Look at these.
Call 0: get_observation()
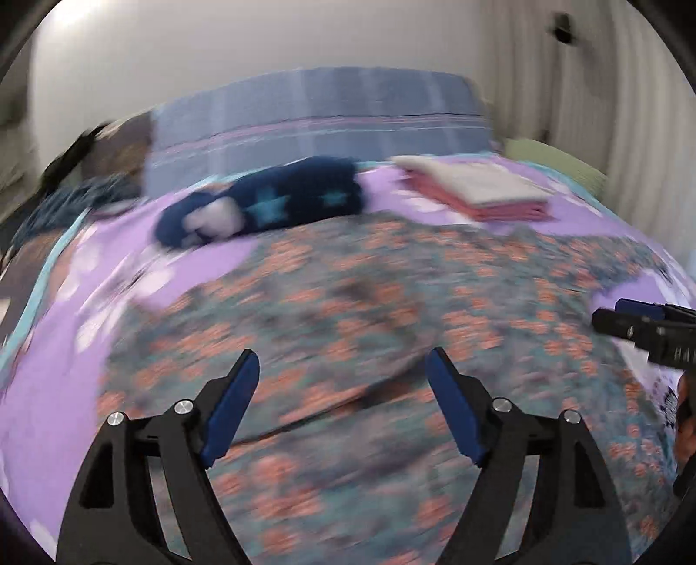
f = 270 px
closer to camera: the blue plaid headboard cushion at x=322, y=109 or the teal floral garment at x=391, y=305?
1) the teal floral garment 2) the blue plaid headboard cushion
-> 1
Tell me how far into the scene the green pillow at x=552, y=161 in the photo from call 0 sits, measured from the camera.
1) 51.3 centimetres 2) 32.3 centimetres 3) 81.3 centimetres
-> 3
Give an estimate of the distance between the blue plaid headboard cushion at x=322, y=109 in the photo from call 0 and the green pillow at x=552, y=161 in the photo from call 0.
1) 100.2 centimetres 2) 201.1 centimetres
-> 1
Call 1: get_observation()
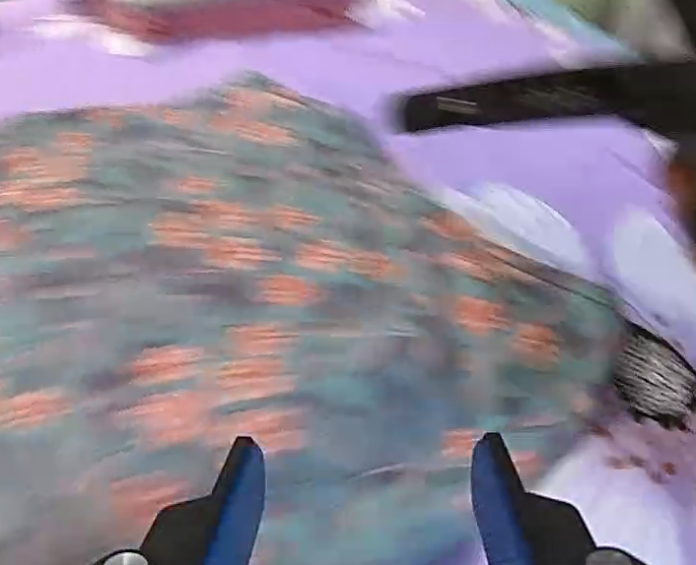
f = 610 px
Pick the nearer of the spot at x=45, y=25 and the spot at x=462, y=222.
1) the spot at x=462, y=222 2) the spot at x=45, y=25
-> 1
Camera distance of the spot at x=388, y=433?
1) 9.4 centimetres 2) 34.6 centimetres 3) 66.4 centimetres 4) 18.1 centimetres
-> 4
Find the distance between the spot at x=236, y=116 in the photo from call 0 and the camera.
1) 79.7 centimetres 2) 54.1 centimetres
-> 1
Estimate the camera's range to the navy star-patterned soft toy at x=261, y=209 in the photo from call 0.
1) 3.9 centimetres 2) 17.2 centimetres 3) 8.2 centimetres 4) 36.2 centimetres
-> 4
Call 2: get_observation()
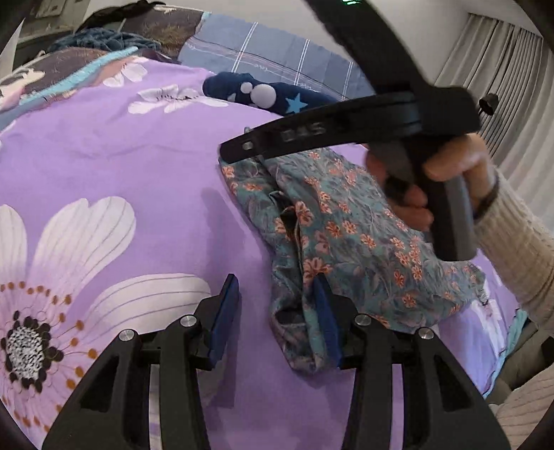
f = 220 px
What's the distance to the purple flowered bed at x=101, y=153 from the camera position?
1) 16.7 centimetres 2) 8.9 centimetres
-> 1
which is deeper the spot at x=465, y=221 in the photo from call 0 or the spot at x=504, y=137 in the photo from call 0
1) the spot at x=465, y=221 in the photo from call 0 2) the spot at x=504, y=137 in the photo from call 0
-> 2
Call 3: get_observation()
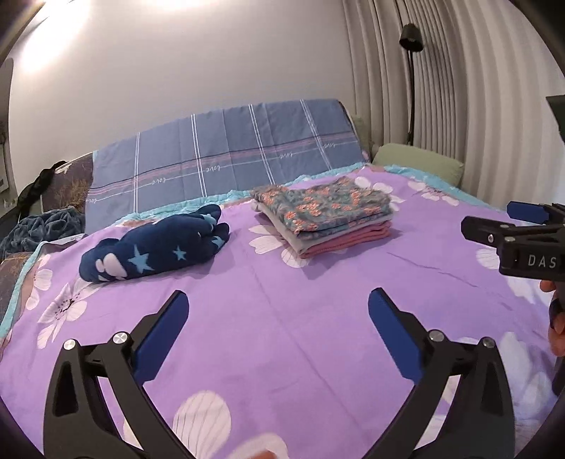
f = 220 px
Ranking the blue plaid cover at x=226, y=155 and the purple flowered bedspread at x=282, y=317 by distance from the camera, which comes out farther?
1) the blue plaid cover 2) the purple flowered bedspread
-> 1
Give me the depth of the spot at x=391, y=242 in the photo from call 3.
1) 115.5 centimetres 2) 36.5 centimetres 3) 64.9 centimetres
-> 2
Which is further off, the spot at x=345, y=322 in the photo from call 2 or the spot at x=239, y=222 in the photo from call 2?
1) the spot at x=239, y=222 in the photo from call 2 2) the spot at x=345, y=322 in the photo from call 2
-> 1
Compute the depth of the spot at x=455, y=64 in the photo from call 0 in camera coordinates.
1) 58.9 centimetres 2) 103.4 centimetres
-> 2
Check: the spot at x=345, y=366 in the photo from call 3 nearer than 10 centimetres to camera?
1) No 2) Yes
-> 1
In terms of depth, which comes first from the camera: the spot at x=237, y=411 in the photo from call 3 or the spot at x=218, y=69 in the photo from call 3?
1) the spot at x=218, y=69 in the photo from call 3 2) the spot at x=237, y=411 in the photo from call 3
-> 2
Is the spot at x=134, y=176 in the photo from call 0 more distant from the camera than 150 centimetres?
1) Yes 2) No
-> 2
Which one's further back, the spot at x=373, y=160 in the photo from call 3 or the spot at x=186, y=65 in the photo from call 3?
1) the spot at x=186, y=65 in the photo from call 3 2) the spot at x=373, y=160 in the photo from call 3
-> 2
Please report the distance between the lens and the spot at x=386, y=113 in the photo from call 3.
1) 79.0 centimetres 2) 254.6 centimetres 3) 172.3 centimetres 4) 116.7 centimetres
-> 4
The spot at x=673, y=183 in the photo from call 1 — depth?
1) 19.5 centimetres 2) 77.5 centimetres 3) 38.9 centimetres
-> 1
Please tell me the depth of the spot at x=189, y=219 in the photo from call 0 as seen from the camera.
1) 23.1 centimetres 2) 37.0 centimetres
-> 2
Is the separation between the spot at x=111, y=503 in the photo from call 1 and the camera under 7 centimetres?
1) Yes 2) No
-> 2
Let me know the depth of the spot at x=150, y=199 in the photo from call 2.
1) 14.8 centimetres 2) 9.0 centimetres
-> 1
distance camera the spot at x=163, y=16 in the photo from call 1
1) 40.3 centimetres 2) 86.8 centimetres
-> 1
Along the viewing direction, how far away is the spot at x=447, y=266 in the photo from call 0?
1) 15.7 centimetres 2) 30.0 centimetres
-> 2
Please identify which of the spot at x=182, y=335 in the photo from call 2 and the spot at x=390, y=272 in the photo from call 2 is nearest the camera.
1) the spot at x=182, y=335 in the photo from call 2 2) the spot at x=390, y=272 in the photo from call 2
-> 1
